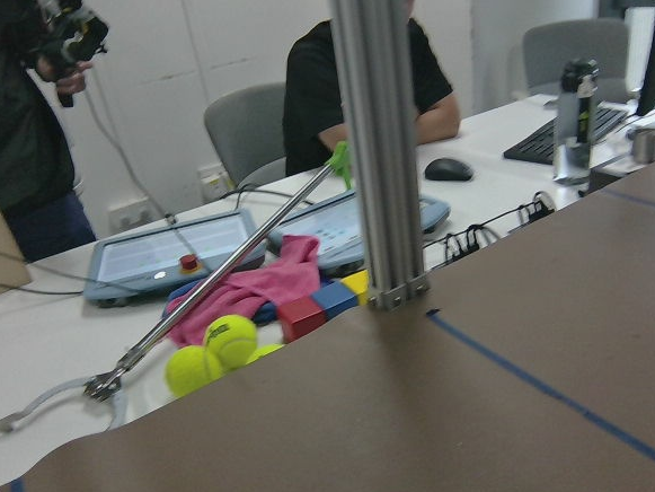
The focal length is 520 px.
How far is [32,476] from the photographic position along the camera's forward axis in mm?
428

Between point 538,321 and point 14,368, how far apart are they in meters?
0.691

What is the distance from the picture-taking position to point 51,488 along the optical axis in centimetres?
41.4

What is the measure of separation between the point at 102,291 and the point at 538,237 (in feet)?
2.212

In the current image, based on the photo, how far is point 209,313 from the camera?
742mm

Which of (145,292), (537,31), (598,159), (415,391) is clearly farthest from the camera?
(537,31)

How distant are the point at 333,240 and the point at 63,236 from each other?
605 mm

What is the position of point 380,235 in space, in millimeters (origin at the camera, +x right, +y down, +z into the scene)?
(53, -11, 523)

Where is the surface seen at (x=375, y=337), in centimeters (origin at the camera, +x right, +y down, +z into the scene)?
(4.9, 9.3, 53.0)

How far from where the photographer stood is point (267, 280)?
778 mm

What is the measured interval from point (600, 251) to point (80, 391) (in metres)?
0.668

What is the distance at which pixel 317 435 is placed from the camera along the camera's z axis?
42.8cm

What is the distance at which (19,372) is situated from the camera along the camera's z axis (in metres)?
0.727

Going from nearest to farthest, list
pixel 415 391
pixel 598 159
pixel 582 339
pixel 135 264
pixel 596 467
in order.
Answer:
pixel 596 467
pixel 415 391
pixel 582 339
pixel 135 264
pixel 598 159

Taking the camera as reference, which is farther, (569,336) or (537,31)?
(537,31)

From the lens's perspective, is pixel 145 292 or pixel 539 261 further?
pixel 145 292

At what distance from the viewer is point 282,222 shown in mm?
965

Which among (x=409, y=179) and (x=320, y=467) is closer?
(x=320, y=467)

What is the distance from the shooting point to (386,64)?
45.7 cm

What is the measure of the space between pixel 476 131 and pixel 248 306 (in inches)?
36.61

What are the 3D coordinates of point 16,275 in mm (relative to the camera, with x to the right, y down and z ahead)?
(-550, 53, 934)

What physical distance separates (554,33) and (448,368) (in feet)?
7.187

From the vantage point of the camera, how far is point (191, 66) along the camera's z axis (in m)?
2.116
